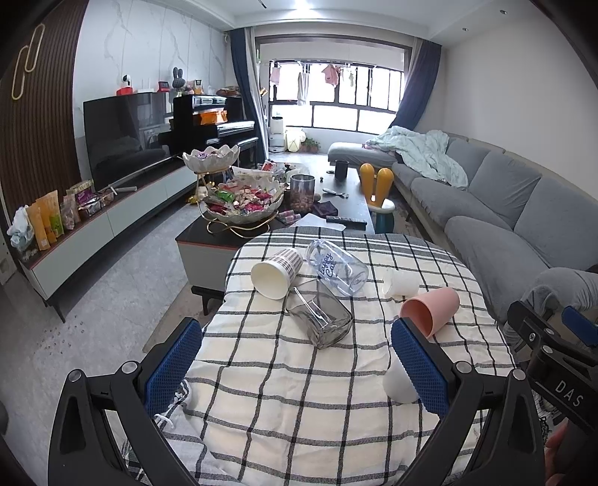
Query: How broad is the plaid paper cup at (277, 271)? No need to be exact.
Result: About 66 millimeters
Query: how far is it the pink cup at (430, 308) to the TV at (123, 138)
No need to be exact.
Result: About 2160 millimeters
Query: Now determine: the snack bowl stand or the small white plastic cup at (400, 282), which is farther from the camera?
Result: The snack bowl stand
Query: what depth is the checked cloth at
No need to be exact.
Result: About 280 millimeters
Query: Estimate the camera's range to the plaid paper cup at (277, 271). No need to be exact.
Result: About 373 millimeters
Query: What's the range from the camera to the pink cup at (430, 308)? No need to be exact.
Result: About 296 millimeters
